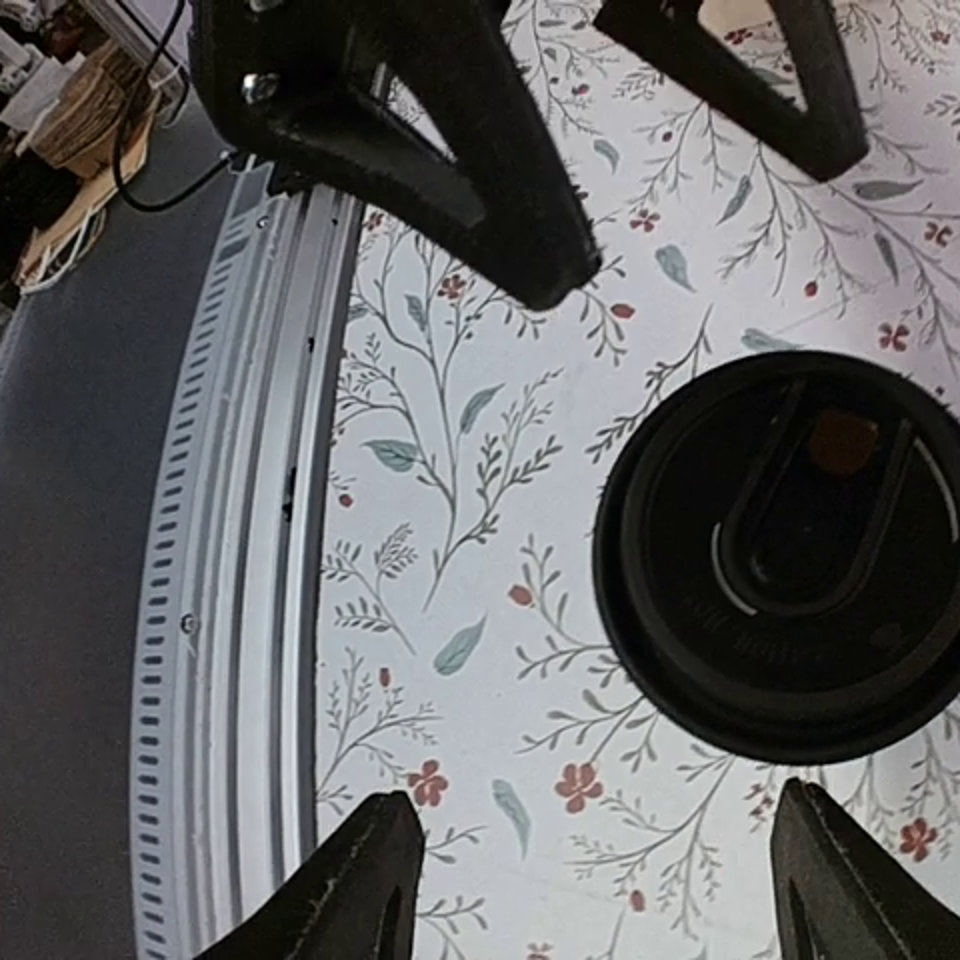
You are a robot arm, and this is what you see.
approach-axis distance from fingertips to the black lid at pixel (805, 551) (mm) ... 42
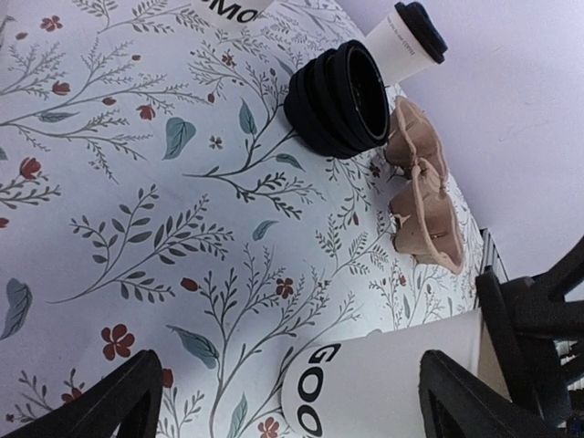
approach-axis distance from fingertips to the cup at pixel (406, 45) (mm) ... 283
